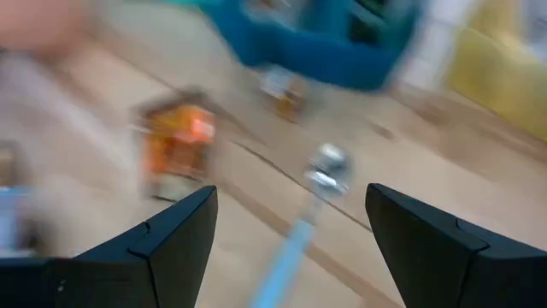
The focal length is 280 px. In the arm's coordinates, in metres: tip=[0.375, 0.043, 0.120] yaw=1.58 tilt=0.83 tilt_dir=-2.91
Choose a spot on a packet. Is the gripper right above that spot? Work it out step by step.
Packet: pixel (175, 145)
Spot straight below the gripper: (324, 242)
Offset right in the image ≈ -0.126 m
Offset up in the image ≈ 0.085 m
Image right, in the arm's axes = (cos(yaw), sin(yaw)) = (cos(1.58), sin(1.58)) = (-0.009, 1.000)
Image up, in the arm's axes = (-sin(yaw), cos(yaw)) = (-1.000, -0.009)
Move = offset right × image right + offset up × image up = -0.126 × (-0.009, 1.000) + 0.085 × (-1.000, -0.009) = (-0.084, -0.127) m
New position = tip + move = (0.375, 0.043) + (-0.084, -0.127) = (0.291, -0.084) m
Distance to move = √((-0.084)² + (-0.127)²) = 0.152 m
Lined up (within 0.02 m)? 0.152 ≥ 0.02, so no
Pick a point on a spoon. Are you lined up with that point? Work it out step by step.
Spoon: pixel (307, 215)
Spot straight below the gripper: (324, 242)
Offset right in the image ≈ -0.012 m
Offset up in the image ≈ 0.022 m
Image right, in the arm's axes = (cos(yaw), sin(yaw)) = (cos(1.58), sin(1.58)) = (-0.009, 1.000)
Image up, in the arm's axes = (-sin(yaw), cos(yaw)) = (-1.000, -0.009)
Move = offset right × image right + offset up × image up = -0.012 × (-0.009, 1.000) + 0.022 × (-1.000, -0.009) = (-0.022, -0.012) m
New position = tip + move = (0.375, 0.043) + (-0.022, -0.012) = (0.353, 0.031) m
Distance to move = √((-0.022)² + (-0.012)²) = 0.025 m
Lined up (within 0.02 m)? 0.025 ≥ 0.02, so no
